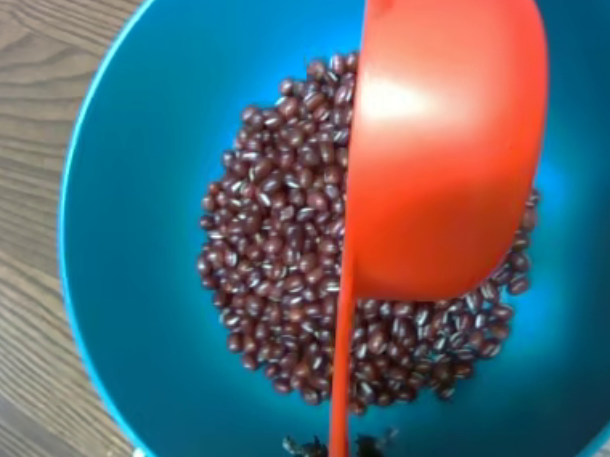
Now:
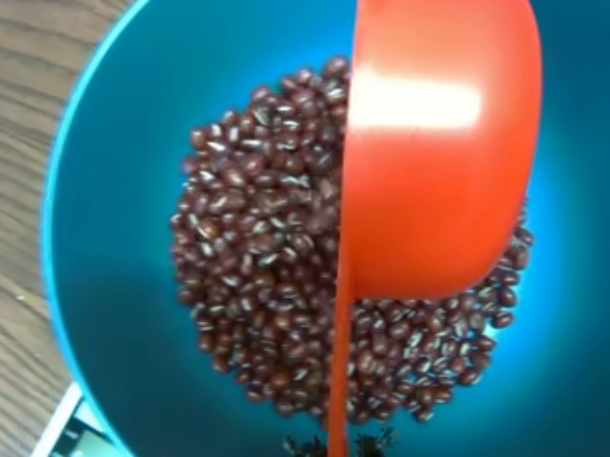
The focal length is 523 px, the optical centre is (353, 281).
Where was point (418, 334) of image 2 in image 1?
[425, 312]
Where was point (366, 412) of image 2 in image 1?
[387, 395]
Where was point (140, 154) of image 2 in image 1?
[148, 188]
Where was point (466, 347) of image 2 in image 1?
[481, 318]
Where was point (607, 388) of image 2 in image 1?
[606, 343]
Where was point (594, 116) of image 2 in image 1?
[556, 55]
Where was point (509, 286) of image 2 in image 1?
[520, 250]
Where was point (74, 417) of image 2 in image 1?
hidden
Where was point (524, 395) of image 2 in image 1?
[540, 361]
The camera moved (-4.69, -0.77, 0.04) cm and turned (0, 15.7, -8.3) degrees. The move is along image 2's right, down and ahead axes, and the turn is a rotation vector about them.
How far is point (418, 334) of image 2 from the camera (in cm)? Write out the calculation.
Match in image 1: (425, 312)
Lens distortion: small
Without the rotation = (425, 312) rotated by (0, -15.7, 8.3) degrees = (276, 312)
Disparity in x = 276 − 418 = -142 px
Pixels from centre = 276 − 353 = -77 px
Depth = (focal length × move right − pixels from centre × move ahead) ÷ disparity = (523 × (-4.69) − (-77) × 0.04) ÷ (-142) = (-2452.87 − (-3.08)) ÷ (-142) = -2449.79 ÷ (-142) = 17.3 cm
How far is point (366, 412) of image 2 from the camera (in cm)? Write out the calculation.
Match in image 1: (387, 395)
Lens distortion: small
Without the rotation = (387, 395) rotated by (0, -15.7, 8.3) degrees = (225, 391)
Disparity in x = 225 − 366 = -141 px
Pixels from centre = 225 − 353 = -128 px
Depth = (focal length × move right − pixels from centre × move ahead) ÷ disparity = (523 × (-4.69) − (-128) × 0.04) ÷ (-141) = (-2452.87 − (-5.12)) ÷ (-141) = -2447.75 ÷ (-141) = 17.4 cm
